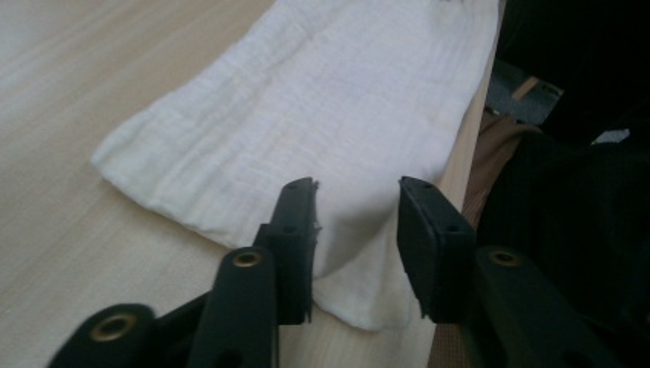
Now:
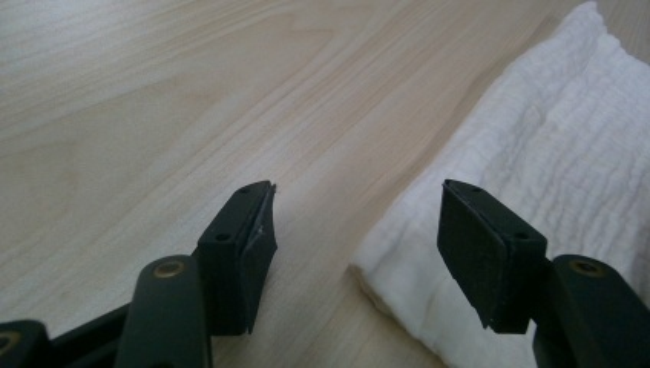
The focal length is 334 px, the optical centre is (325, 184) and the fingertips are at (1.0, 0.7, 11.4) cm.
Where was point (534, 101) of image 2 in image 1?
[296, 19]
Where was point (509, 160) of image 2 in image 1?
[264, 65]
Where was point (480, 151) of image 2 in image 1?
[230, 61]
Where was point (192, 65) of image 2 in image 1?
out of view
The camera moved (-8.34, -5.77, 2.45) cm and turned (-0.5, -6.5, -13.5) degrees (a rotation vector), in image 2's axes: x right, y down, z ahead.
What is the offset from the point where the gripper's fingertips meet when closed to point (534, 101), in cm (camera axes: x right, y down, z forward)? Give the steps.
Same point in image 1: (296, 19)
Lens distortion: small
With the camera's turn undone = (296, 19) rotated by (0.5, 6.5, 13.5) degrees = (374, 17)
Shift in x = 374 - 534 = -160 px
Pixels from centre = 374 - 325 = 49 px
Depth = (focal length * move right - pixels from centre * move ahead) / shift = (334 * (-8.34) - 49 * 2.45) / (-160) = (-2785.56 - 120.05) / (-160) = -2905.61 / (-160) = 18.2 cm
Right of the camera = (x - centre x) * depth / focal length = (534 - 325) * 18.2 / 334 = 11.4 cm
Down from the camera = (y - centre y) * depth / focal length = (101 - 184) * 18.2 / 334 = -4.5 cm
Offset = (right, down, depth) - fingertips = (11.4, -4.5, 18.2) - (1.0, 0.7, 11.4) = (10.4, -5.2, 6.8) cm
Between the fingers? no
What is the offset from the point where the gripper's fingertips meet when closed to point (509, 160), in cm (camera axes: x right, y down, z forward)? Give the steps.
Same point in image 1: (264, 65)
Lens distortion: small
With the camera's turn undone = (264, 65) rotated by (0.5, 6.5, 13.5) degrees = (331, 56)
Shift in x = 331 - 509 = -178 px
Pixels from centre = 331 - 325 = 6 px
Depth = (focal length * move right - pixels from centre * move ahead) / shift = (334 * (-8.34) - 6 * 2.45) / (-178) = (-2785.56 - 14.7) / (-178) = -2800.26 / (-178) = 15.7 cm
Right of the camera = (x - centre x) * depth / focal length = (509 - 325) * 15.7 / 334 = 8.6 cm
Down from the camera = (y - centre y) * depth / focal length = (160 - 184) * 15.7 / 334 = -1.1 cm
Offset = (right, down, depth) - fingertips = (8.6, -1.1, 15.7) - (1.0, 0.7, 11.4) = (7.6, -1.8, 4.3) cm
Between the fingers? no
